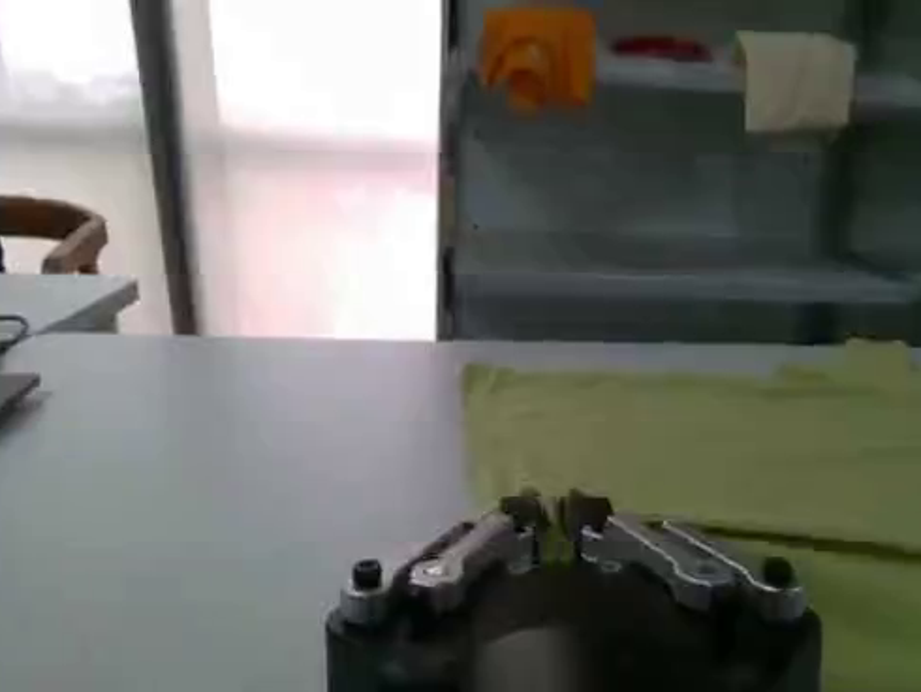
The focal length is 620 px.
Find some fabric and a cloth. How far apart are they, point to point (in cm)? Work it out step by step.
Fabric: at (540, 40), depth ≈ 95.9 cm
Cloth: at (799, 62), depth ≈ 102.9 cm
Offset across the image ≈ 43.7 cm
Depth offset = 102.9 − 95.9 = 7.0 cm
Straight-line distance = √(offset across the image² + depth offset²) = √(43.7² + 7.0²) = 44.3 cm
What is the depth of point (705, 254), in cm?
130.8
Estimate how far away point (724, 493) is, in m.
0.35
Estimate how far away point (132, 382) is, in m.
0.44
